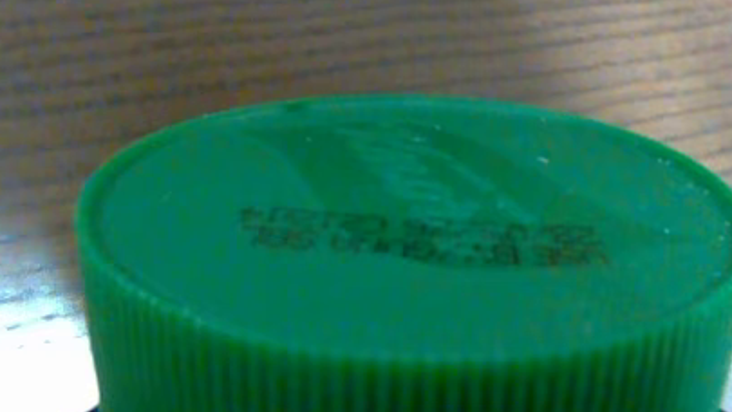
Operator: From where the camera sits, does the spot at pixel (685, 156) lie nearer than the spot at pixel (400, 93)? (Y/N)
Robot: N
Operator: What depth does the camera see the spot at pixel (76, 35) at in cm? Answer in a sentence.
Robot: The camera is 10.5 centimetres from the spot at pixel (76, 35).
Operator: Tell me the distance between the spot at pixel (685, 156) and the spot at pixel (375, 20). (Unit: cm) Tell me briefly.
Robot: About 8.6 centimetres apart.
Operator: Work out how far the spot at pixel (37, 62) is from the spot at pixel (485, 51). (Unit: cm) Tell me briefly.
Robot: Looks like 8.5 centimetres.
